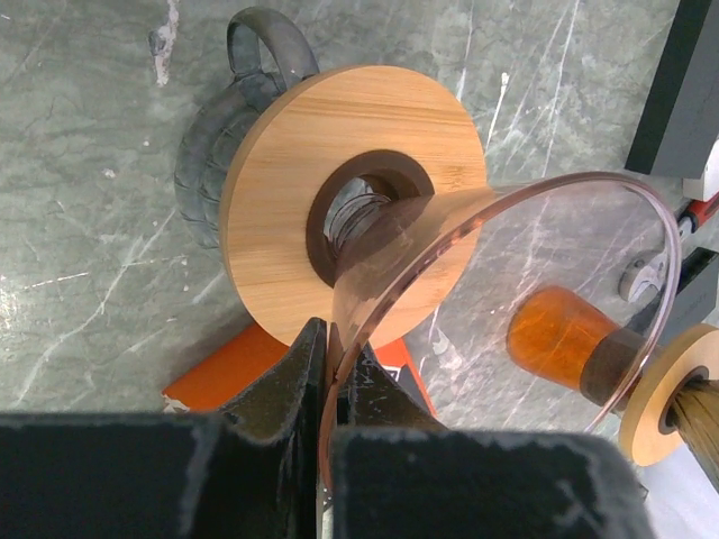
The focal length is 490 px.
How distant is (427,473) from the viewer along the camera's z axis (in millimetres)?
32

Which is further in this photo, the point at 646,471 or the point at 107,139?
the point at 646,471

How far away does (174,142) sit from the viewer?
9.70 inches

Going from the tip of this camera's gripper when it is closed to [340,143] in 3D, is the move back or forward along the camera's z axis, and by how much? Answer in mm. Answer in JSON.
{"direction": "forward", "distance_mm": 25}

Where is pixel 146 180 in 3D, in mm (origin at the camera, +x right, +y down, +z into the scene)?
(-108, -45, 247)

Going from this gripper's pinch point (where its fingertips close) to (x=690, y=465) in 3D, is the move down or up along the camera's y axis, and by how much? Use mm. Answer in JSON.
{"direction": "down", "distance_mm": 315}

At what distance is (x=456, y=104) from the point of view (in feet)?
0.635

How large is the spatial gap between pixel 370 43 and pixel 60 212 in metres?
0.189

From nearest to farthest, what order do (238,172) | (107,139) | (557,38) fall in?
(238,172), (107,139), (557,38)

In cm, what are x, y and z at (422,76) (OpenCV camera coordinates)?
(2.4, -7.2, 18.1)

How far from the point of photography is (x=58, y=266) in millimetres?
240

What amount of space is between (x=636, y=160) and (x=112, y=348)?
1.499ft

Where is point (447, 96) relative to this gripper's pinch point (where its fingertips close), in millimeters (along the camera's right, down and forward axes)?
(41, -86, 41)

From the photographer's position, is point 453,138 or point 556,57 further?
point 556,57

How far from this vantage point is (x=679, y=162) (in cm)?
45.7

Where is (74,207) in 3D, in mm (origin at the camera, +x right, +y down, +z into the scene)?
(-138, -30, 234)

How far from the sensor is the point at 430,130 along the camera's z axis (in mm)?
192

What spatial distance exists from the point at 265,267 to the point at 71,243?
12.5 cm

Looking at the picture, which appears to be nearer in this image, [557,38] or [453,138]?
[453,138]

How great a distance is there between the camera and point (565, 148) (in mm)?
404

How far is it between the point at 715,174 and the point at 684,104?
12.9cm

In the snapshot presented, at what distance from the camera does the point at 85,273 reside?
24.8 cm

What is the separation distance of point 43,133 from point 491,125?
0.277 metres

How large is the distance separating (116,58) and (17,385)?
0.570ft

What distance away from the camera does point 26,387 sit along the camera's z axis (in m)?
0.253

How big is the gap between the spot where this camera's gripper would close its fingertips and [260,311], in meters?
0.047

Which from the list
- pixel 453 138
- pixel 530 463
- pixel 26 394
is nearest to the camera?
pixel 530 463
